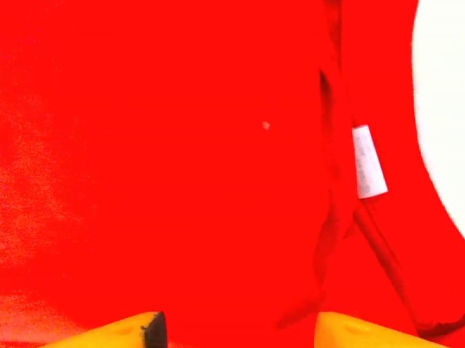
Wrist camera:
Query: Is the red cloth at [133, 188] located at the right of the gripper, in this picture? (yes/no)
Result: no
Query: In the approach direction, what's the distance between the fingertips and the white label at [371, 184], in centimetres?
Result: 4.8
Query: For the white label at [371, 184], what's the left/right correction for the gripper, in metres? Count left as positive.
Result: -0.049
